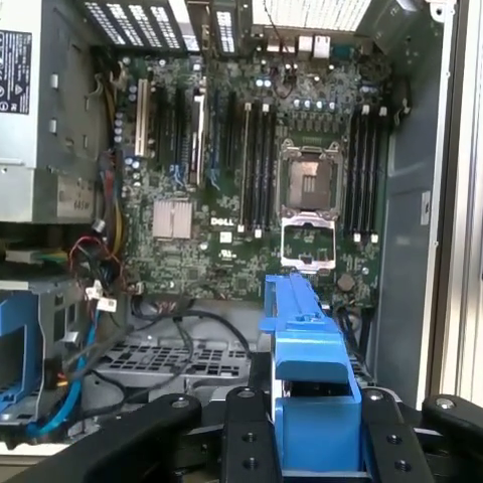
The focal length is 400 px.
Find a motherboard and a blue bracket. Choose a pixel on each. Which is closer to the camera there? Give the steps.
Motherboard: pixel (251, 156), depth: about 47.2 cm
Blue bracket: pixel (318, 435), depth: about 10.2 cm
Compare the depths: 10.2 < 47.2
Closer: blue bracket
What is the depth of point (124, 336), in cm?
48.1
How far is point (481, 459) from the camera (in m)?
0.099
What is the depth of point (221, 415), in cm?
11.2
